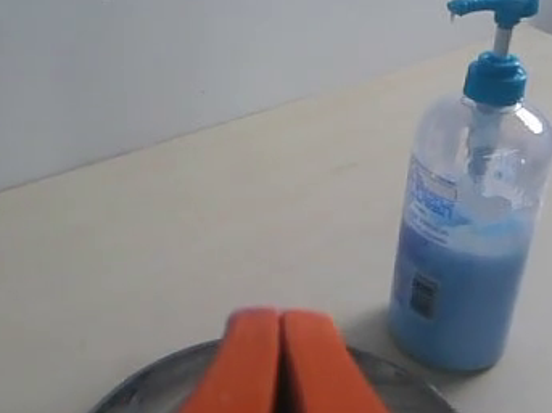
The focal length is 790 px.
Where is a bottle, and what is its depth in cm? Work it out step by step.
Position in the image: (483, 145)
Edges: (410, 158), (543, 191)
Size in pixels = √((543 − 410)² + (191 − 158)²) = 137 px
True size ≈ 8.1 cm
Depth = focal length × true size / size in pixels = 790 × 8.1 / 137 = 46.7 cm
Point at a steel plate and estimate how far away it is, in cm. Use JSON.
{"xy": [144, 402], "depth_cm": 49.6}
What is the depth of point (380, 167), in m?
0.765
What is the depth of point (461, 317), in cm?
51.7
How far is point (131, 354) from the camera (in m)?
0.545
